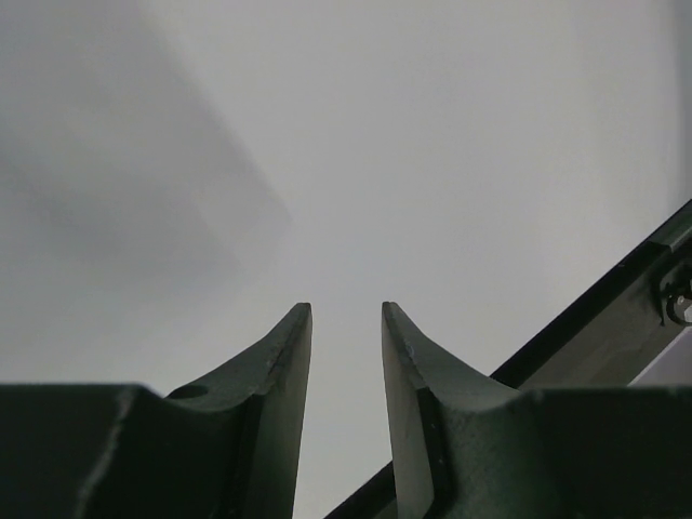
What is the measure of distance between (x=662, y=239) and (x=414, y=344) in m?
0.40

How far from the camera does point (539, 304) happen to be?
334 mm

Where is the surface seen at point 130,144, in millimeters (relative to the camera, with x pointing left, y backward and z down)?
(88, -174, -47)

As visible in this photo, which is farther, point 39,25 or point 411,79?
point 411,79

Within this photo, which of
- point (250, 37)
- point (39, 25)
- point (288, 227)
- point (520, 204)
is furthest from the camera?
point (520, 204)

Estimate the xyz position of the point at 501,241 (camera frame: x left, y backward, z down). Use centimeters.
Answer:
(-10.8, -29.2, -1.1)

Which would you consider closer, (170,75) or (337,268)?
(170,75)

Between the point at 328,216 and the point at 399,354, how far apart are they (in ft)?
0.45

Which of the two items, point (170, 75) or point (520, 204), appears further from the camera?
point (520, 204)

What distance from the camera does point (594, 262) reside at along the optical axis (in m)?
0.35

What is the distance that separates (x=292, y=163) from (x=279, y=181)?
0.01 m

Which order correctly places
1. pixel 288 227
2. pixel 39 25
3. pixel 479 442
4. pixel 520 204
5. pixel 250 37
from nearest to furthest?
pixel 479 442, pixel 39 25, pixel 250 37, pixel 288 227, pixel 520 204

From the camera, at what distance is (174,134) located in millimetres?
181

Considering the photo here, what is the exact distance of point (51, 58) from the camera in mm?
155

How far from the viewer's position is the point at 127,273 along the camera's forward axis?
0.621 feet

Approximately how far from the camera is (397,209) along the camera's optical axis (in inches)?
9.62

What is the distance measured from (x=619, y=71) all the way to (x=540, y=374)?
0.24m

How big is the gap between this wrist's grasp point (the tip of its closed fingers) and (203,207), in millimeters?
89

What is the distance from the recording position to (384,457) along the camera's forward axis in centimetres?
30.7

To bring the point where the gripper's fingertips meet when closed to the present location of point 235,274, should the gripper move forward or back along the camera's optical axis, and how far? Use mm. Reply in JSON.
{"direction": "forward", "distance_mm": 63}

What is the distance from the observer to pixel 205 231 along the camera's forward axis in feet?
0.66

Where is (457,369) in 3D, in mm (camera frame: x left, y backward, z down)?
(-24, -89, 24)

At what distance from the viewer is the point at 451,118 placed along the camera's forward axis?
0.24m

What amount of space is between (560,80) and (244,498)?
11.81 inches

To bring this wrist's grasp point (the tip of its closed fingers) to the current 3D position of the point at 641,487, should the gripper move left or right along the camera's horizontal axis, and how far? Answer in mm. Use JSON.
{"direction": "right", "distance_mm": 23}

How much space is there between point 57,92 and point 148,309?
96mm

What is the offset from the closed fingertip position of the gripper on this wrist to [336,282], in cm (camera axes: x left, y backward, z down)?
(0.3, -9.2, -0.4)
